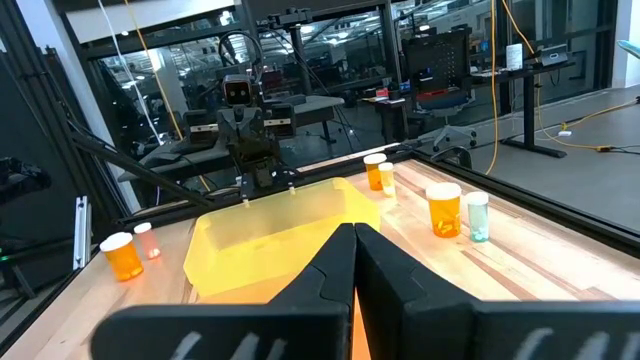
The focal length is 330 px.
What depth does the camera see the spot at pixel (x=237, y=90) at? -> Somewhere near 58.0 centimeters.
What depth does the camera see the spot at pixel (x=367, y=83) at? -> Somewhere near 358.3 centimeters.
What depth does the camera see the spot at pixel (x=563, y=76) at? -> Somewhere near 395.2 centimeters.
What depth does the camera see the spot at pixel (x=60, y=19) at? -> Somewhere near 274.2 centimeters.
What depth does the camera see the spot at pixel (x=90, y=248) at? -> Somewhere near 61.8 centimeters.
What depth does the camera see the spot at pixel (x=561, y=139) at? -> Somewhere near 297.5 centimeters.
